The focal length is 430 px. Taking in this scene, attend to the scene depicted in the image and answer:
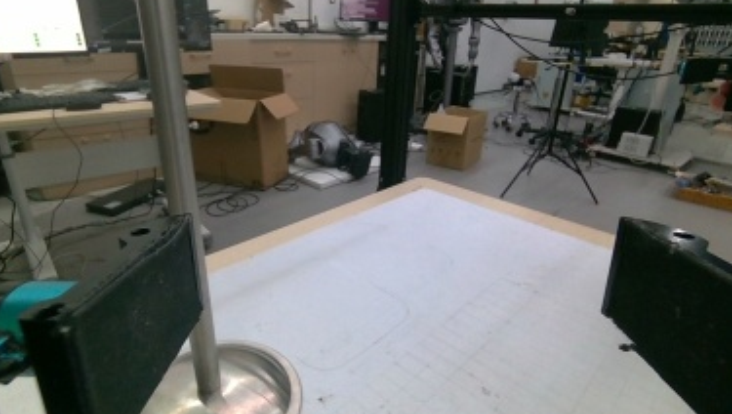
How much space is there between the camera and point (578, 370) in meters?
0.405

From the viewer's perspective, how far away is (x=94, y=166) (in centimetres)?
184.9

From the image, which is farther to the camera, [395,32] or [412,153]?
[412,153]

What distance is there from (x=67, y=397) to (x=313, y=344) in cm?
38.9

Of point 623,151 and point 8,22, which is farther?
point 623,151

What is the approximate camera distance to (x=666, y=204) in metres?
2.632

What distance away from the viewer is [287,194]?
8.187ft

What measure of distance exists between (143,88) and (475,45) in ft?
10.619

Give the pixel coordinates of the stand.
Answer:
(202, 364)

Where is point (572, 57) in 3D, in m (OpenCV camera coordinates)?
(1.681, -1.216, 3.460)

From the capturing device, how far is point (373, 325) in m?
0.453

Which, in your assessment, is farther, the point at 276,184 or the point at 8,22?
the point at 276,184

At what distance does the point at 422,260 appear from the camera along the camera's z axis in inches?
23.02

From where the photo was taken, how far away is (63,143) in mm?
1789

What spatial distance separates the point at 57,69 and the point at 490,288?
2.383 meters

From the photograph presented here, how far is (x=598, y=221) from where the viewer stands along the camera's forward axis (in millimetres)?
2338

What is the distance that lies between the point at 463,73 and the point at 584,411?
13.068 ft

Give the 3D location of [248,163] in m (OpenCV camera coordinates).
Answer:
(-0.696, -0.260, 2.503)
